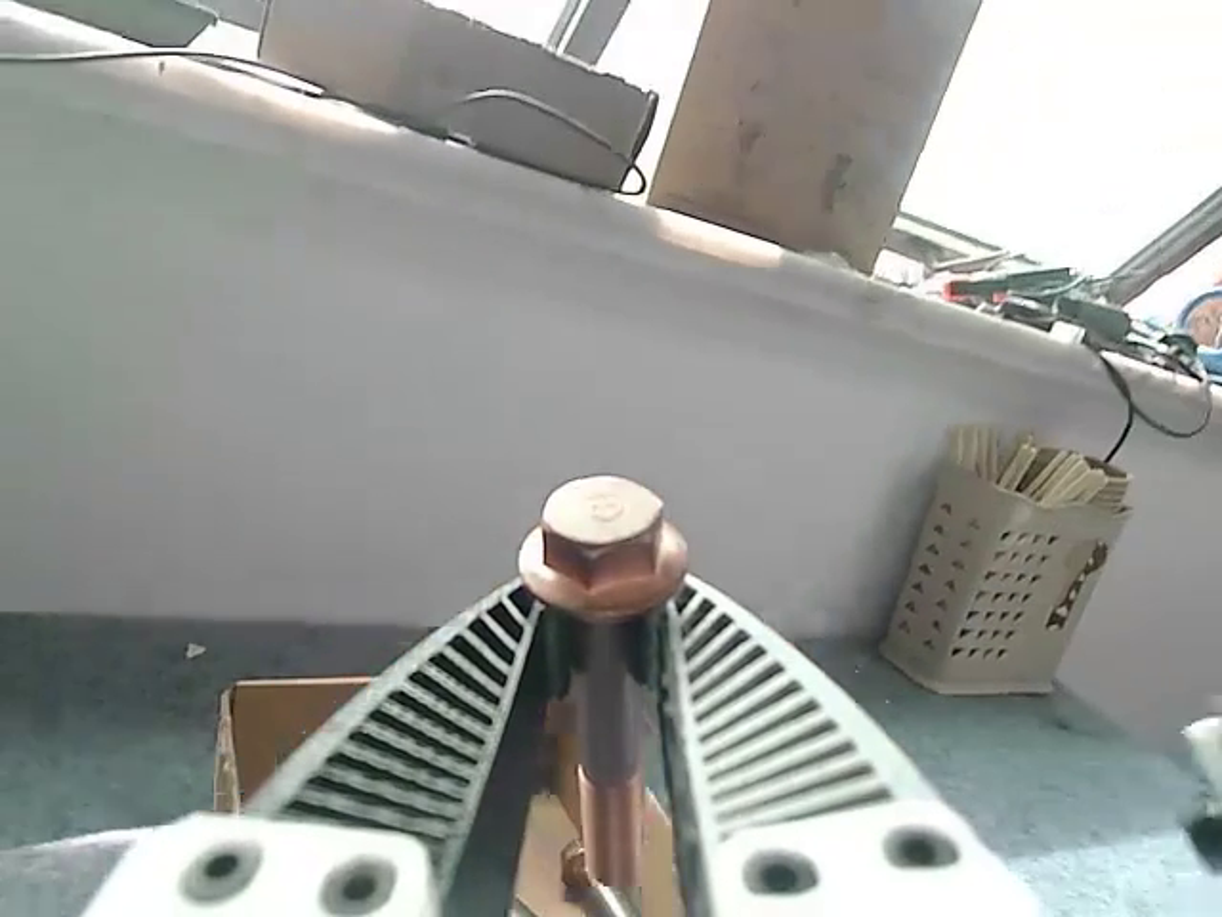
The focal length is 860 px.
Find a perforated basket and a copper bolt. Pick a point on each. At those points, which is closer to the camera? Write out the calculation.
Perforated basket: at (1003, 575), depth ≈ 61.2 cm
Copper bolt: at (606, 545), depth ≈ 11.1 cm
Compare the depths: 11.1 < 61.2
Closer to the camera: copper bolt
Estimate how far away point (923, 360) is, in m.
0.60
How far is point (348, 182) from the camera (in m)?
0.40
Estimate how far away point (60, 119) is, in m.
0.35
